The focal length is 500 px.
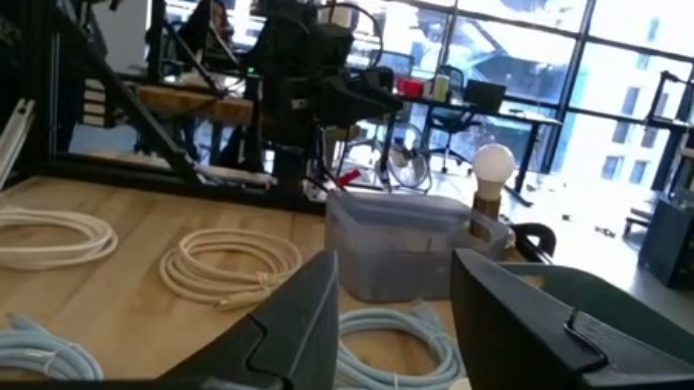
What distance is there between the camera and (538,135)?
416.0 cm

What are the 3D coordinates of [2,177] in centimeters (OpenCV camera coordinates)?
(-44.1, -2.3, 64.5)

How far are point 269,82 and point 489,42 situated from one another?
4.08 m

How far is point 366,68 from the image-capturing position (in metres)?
0.64

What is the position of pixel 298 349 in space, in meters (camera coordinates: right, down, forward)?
(-0.006, 0.020, 0.065)

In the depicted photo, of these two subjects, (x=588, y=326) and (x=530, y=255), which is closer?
(x=588, y=326)

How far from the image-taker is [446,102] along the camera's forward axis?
3.74m

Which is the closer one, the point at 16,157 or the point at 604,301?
the point at 604,301

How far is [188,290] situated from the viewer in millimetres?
495

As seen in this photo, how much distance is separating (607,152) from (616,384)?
16.436ft

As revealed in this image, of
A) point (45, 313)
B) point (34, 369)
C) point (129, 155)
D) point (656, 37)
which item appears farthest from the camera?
point (656, 37)

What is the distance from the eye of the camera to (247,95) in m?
1.66

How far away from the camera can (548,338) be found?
0.07 m

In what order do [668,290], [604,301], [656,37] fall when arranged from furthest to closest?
[656,37] > [668,290] > [604,301]

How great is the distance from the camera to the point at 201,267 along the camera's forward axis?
533mm

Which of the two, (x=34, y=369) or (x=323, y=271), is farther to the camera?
(x=34, y=369)

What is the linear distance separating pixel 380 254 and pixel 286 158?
11.50 inches

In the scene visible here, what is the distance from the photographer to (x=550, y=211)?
4046 millimetres

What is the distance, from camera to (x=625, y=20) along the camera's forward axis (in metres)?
4.25

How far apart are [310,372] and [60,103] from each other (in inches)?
30.93

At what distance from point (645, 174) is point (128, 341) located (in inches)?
197.40

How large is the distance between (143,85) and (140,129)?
106.6 cm

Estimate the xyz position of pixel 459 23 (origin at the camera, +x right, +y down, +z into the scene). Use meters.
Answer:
(0.980, -1.484, 4.294)
